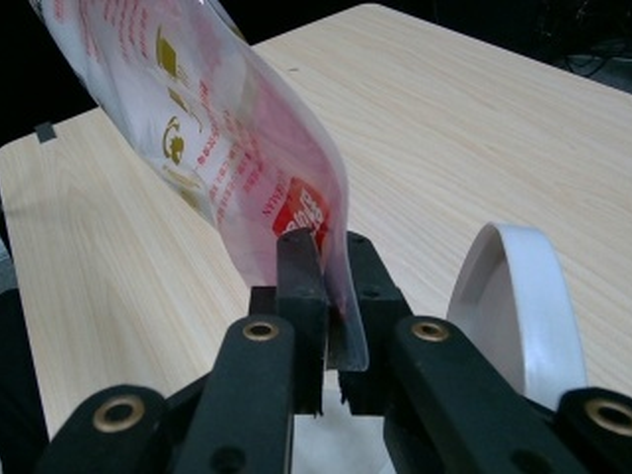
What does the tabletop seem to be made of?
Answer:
Light wood or wood laminate.
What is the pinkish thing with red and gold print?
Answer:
It is a plastic packaging bag held in the gripper.
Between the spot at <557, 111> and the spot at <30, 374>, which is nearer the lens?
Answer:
The spot at <30, 374>
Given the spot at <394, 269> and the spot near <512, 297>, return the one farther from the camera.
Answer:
The spot at <394, 269>
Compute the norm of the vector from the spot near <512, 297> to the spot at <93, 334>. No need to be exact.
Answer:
30 cm
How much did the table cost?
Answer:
Can't tell from the photo.
